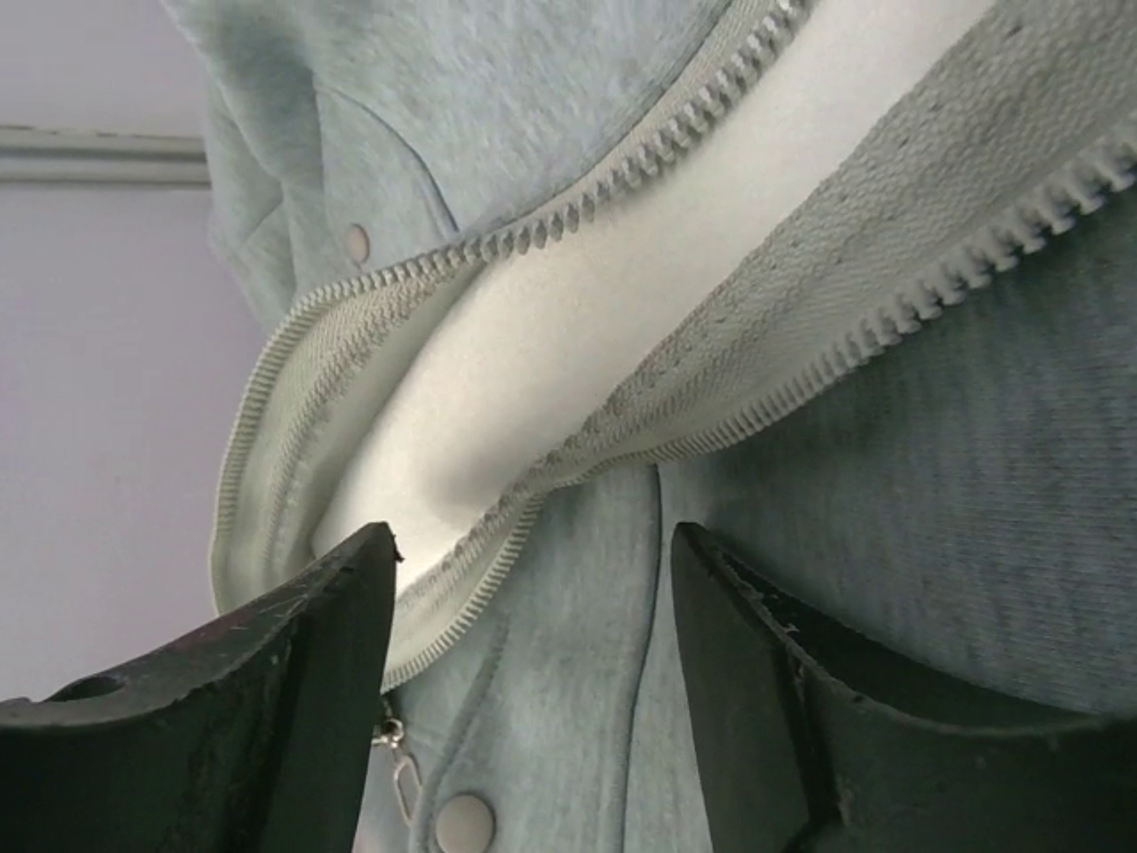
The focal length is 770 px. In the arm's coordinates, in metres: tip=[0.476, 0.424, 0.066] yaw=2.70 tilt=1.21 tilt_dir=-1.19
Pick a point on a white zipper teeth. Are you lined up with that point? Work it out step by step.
White zipper teeth: pixel (1095, 176)
Where the gripper would land if lowered straight down: (656, 518)
Error right in the picture ~ 0.092 m
Error up in the picture ~ 0.057 m
Picture right, in the arm's axes = (cos(yaw), sin(yaw)) = (cos(2.70), sin(2.70)) = (-0.904, 0.427)
Picture up, in the arm's axes = (-sin(yaw), cos(yaw)) = (-0.427, -0.904)
Move = error right * picture right + error up * picture up = 0.092 * (-0.904, 0.427) + 0.057 * (-0.427, -0.904) = (-0.108, -0.012) m
Target = tip + move = (0.476, 0.424) + (-0.108, -0.012) = (0.368, 0.412) m
Distance to move = sqrt((-0.108)**2 + (-0.012)**2) = 0.109 m
Lined up (within 0.02 m)? 0.109 >= 0.02, so no
